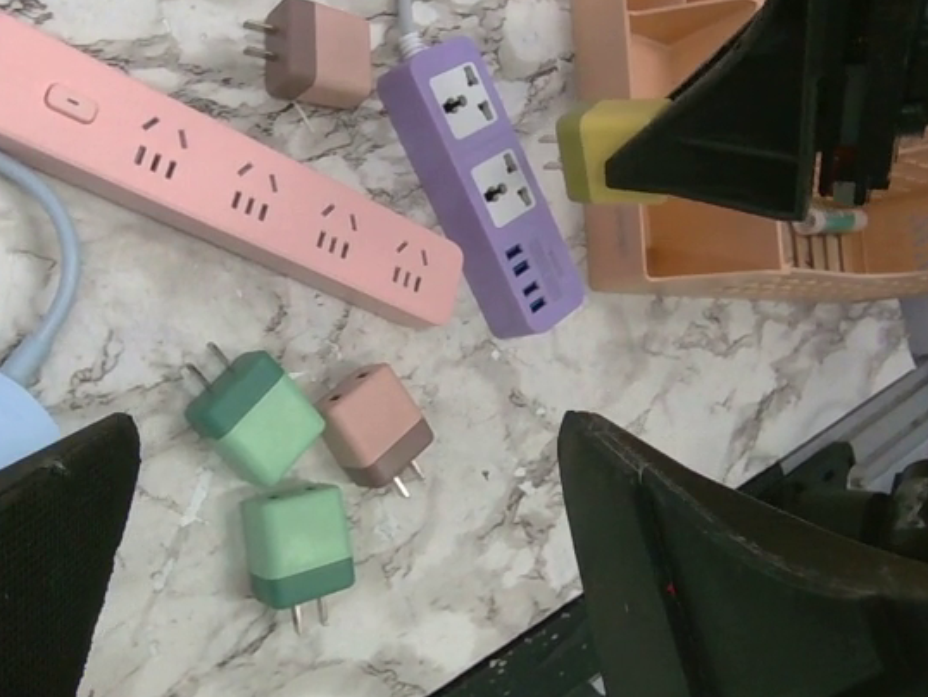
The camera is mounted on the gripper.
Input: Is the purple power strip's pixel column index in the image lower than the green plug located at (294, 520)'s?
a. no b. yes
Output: a
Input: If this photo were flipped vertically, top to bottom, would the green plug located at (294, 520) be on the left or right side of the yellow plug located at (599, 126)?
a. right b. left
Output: b
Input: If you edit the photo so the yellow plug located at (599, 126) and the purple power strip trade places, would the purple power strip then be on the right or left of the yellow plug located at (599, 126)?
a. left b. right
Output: b
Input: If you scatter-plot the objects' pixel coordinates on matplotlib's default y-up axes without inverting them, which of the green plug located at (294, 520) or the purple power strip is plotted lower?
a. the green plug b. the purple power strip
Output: b
